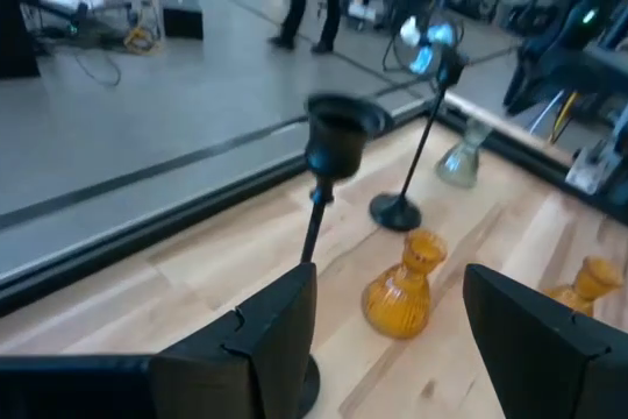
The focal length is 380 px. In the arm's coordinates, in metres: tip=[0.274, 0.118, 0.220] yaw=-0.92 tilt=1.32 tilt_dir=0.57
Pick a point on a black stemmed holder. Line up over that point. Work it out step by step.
Black stemmed holder: at (330, 139)
Spot straight below the gripper: below the image
Gap right in the image: about -0.025 m
Gap up in the image: about 0.055 m
Image right, in the arm's axes = (cos(yaw), sin(yaw)) = (cos(-0.92), sin(-0.92)) = (0.606, -0.796)
Image up, in the arm's axes = (-sin(yaw), cos(yaw)) = (0.796, 0.606)
Move = gap right * image right + gap up * image up = -0.025 * (0.606, -0.796) + 0.055 * (0.796, 0.606) = (0.029, 0.053) m
Target = tip + move = (0.274, 0.118) + (0.029, 0.053) = (0.303, 0.171) m
Distance to move = sqrt(0.029^2 + 0.053^2) = 0.060 m
Lined up to begin with (within 0.02 m)? 0.060 >= 0.02, so no
